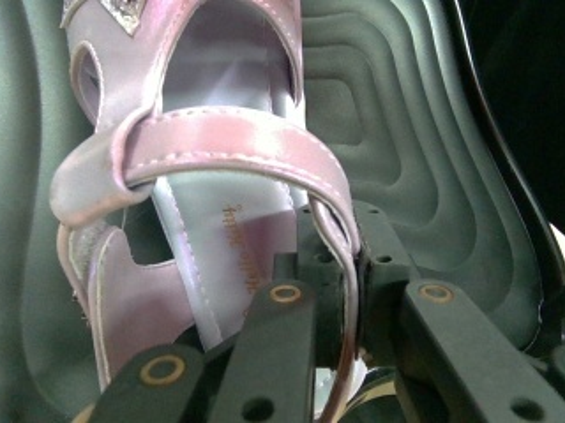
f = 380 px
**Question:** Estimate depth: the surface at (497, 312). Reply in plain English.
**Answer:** The surface at (497, 312) lies at roughly 0.188 metres from the camera.

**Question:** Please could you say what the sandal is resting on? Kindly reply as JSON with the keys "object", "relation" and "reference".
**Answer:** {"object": "sandal", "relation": "on", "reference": "dark ridged surface"}

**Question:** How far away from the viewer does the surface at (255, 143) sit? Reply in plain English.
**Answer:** The distance from the camera to the surface at (255, 143) comes out to 0.068 metres.

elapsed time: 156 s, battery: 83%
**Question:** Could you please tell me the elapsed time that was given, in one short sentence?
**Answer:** The elapsed time is 156 s.

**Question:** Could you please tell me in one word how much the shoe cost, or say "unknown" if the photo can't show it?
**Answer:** Unknown

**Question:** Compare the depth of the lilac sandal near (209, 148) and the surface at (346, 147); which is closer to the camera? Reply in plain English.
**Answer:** Out of the lilac sandal near (209, 148) and the surface at (346, 147), closest to the camera is the lilac sandal near (209, 148).

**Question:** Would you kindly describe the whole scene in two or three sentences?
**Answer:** A shiny pale pink sandal with stitched straps rests on a dark grey-green surface moulded with curved ridges. Dark gripper fingers with brass-coloured rings at their joints reach in from the bottom of the view, close to one of the straps.

